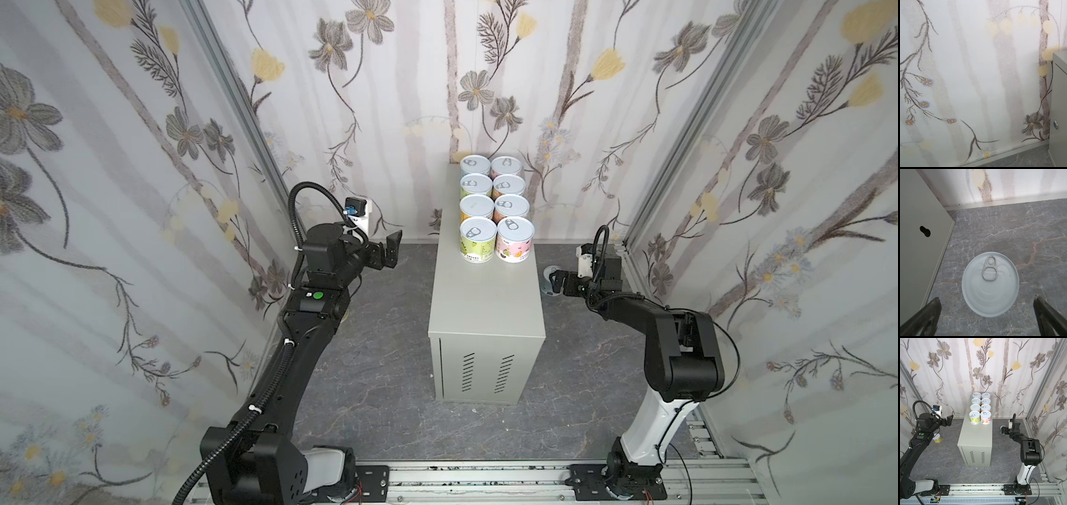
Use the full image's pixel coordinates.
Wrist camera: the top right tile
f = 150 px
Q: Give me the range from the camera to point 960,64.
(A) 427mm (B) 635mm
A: (A)
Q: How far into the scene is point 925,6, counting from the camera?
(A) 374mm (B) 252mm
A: (A)
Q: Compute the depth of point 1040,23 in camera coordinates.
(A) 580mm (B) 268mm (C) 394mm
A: (C)
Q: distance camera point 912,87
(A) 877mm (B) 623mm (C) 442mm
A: (C)
